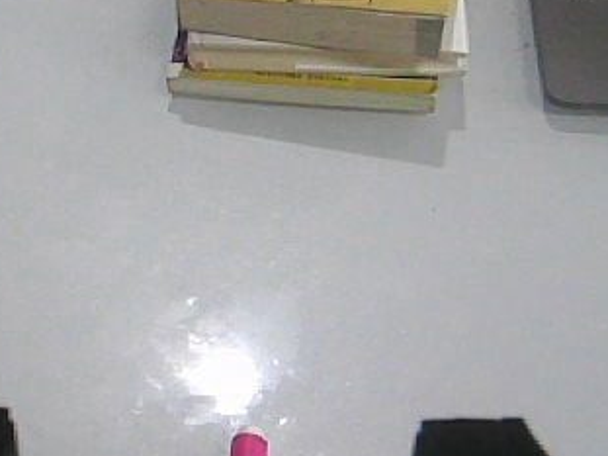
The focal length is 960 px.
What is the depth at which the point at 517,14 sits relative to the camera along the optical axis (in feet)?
2.01

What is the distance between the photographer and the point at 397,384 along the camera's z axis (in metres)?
0.45

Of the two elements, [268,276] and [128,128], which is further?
[128,128]

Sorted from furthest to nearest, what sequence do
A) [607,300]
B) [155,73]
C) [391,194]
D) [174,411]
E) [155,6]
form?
[155,6] > [155,73] > [391,194] > [607,300] > [174,411]

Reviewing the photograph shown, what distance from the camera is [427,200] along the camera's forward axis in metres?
0.52

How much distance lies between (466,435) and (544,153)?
453mm

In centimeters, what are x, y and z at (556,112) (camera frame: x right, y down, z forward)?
(14.1, -6.5, 56.0)

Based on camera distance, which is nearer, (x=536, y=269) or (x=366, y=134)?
(x=536, y=269)

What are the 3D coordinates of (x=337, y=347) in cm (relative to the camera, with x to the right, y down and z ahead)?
(1.6, 5.7, 45.8)

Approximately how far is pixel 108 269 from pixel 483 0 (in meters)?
0.30

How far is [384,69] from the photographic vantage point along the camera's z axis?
542 millimetres

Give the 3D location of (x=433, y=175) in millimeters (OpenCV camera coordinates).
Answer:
(69, -28, 528)

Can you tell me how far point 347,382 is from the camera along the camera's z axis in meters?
0.45

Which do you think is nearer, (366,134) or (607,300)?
(607,300)

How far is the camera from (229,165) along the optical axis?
52.8cm

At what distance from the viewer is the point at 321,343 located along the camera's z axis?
0.46 meters

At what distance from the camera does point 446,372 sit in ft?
1.48

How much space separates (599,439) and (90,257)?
256 millimetres

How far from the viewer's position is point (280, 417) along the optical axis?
0.43m

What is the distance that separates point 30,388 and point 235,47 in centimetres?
22.1

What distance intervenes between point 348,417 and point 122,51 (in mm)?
275

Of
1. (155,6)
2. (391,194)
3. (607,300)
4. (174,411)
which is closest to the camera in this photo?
(174,411)

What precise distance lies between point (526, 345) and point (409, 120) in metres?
0.15
